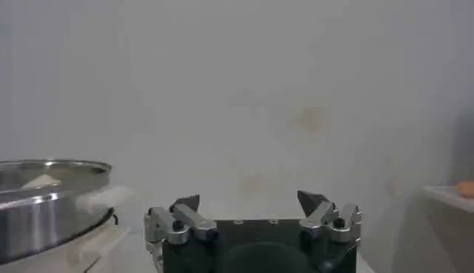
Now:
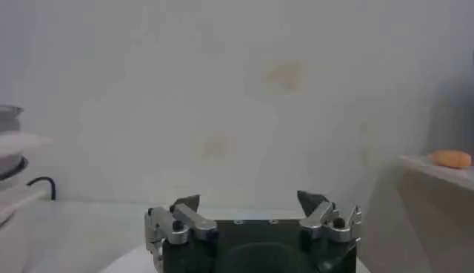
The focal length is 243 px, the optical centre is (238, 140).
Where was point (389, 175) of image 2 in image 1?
[416, 207]
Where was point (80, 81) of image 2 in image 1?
[136, 136]
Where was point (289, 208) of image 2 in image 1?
hidden
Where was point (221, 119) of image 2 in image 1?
[253, 162]
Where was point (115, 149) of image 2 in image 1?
[164, 192]
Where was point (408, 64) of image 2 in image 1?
[421, 103]
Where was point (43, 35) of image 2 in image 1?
[110, 102]
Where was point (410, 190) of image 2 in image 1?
[441, 221]
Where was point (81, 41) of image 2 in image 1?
[137, 105]
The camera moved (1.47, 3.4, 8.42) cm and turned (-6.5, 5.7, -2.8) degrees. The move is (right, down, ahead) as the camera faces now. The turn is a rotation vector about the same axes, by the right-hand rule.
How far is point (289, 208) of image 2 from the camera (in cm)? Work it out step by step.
In image 1: hidden, so can't triangulate
Depth by eye ≈ 60.9 cm
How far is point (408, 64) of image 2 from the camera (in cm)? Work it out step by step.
In image 1: (421, 103)
Lens distortion: small
Without the rotation = (421, 103) rotated by (6.5, -5.7, 2.8) degrees = (391, 86)
Shift in y = 86 - 64 = 22 px
Pixels from centre = 86 - 140 = -54 px
Depth = (focal length · move down - pixels from centre · move ahead) / shift = (243 · 3.4 - (-54) · 8.42) / 22 = (826.2 - (-454.68)) / 22 = 1280.88 / 22 = 58.2 cm
